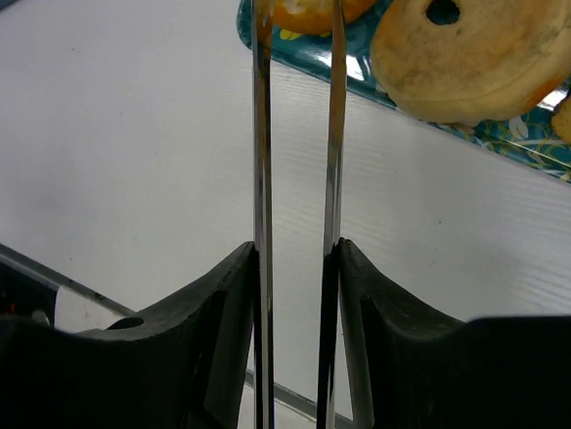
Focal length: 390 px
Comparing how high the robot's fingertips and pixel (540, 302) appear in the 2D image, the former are higher.
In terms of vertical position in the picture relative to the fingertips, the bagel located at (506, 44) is further up.
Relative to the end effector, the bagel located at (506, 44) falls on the right.
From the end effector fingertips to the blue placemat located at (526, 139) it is 16.3 centimetres.
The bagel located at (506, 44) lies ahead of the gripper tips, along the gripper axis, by 8.7 centimetres.
